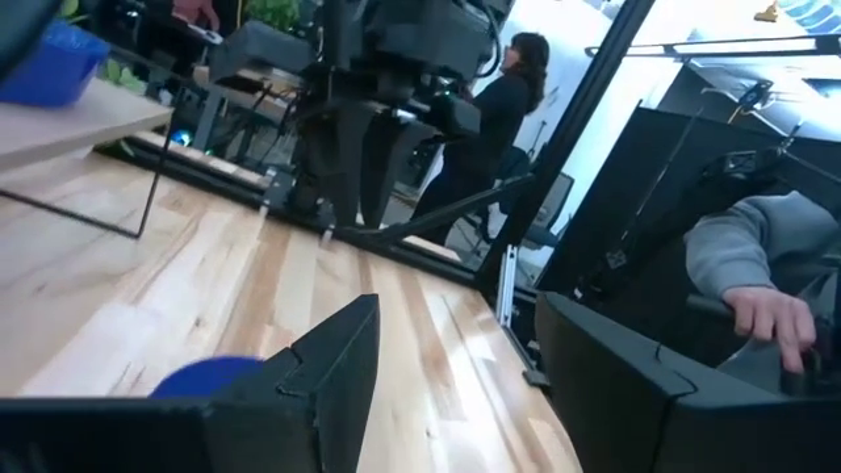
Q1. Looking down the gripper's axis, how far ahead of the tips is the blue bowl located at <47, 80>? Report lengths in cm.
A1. 20 centimetres

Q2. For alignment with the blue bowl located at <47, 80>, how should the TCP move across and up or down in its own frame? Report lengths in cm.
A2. 26 centimetres left; 6 centimetres up

